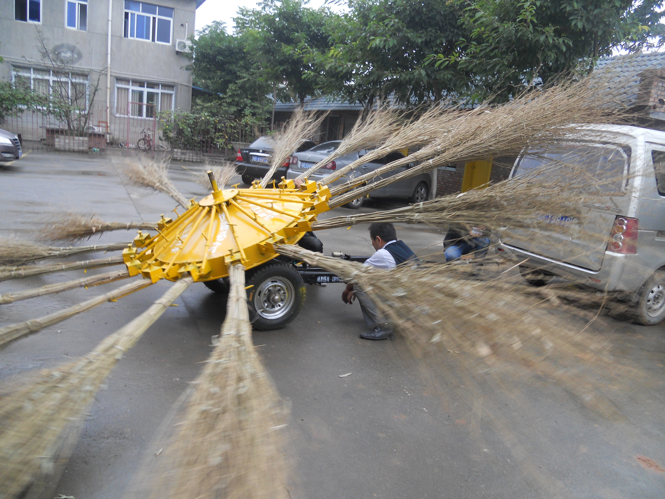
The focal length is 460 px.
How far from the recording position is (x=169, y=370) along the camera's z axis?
11.3 ft

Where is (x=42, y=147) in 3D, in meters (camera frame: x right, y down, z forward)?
(-10.80, -3.78, 17.27)

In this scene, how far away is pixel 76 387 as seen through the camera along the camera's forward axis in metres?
1.83

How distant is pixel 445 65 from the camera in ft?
30.3

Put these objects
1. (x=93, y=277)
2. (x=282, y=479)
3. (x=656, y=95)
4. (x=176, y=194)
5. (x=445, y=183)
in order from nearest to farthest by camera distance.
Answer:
(x=282, y=479)
(x=93, y=277)
(x=176, y=194)
(x=656, y=95)
(x=445, y=183)

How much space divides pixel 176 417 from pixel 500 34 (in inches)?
294

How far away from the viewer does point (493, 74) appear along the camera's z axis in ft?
25.7

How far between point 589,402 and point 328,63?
1018cm

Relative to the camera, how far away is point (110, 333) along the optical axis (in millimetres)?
3912

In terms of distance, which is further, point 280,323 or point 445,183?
point 445,183

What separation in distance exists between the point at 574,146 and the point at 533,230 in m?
1.14

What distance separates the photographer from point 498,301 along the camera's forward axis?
2428mm

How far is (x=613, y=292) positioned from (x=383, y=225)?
2222mm

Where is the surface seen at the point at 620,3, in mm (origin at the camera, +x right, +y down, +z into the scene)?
(4056, -3465, 6539)

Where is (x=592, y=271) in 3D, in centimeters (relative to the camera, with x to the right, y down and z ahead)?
(254, 21, 454)

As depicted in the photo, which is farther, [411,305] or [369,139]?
[369,139]

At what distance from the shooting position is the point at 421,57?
32.9ft

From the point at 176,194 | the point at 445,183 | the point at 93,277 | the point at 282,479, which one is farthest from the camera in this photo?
the point at 445,183

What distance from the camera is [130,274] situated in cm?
357

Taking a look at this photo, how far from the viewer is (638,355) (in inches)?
174

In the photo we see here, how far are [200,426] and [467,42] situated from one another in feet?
31.2

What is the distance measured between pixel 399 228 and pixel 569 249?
21.4 ft

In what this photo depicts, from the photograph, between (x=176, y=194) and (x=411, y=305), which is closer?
(x=411, y=305)
